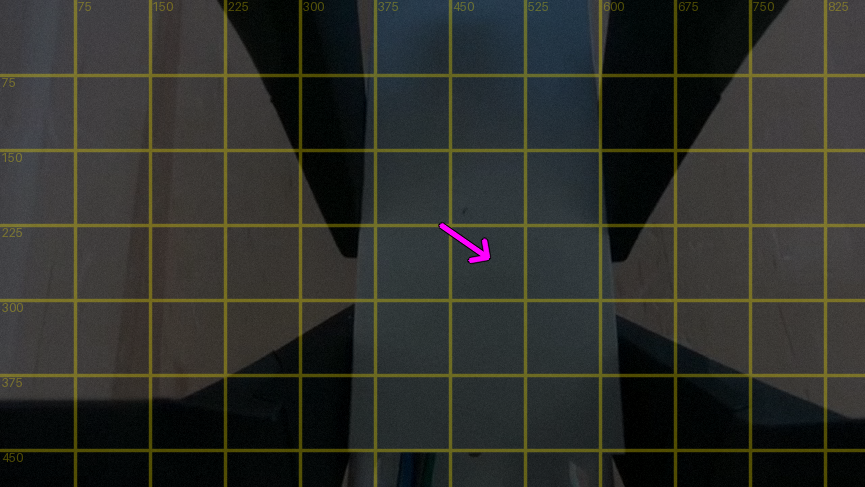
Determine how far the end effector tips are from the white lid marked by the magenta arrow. The Euclidean distance from the gripper fingertips to the white lid marked by the magenta arrow is 2.9 centimeters.
